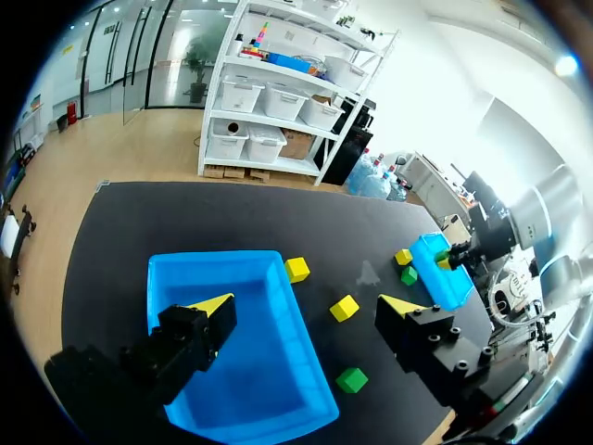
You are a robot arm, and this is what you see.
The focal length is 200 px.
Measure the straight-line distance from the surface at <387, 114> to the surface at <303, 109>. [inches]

~59.7 in

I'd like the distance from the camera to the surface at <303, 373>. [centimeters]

~19.1 cm

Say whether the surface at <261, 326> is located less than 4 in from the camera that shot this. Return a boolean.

false

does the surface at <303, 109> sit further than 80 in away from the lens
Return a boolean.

false

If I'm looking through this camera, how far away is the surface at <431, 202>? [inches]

~110.0 in

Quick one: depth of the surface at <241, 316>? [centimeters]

~23.9 cm

